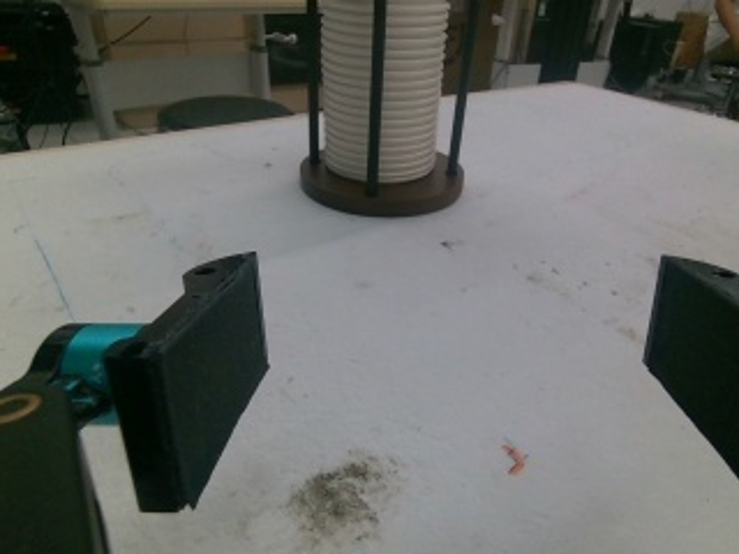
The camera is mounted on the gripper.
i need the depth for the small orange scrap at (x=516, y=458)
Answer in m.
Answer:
about 0.155 meters
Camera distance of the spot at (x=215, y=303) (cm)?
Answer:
about 8.5 centimeters
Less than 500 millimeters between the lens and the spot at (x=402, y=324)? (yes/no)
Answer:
yes
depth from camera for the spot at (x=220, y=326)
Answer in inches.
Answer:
about 3.4 inches
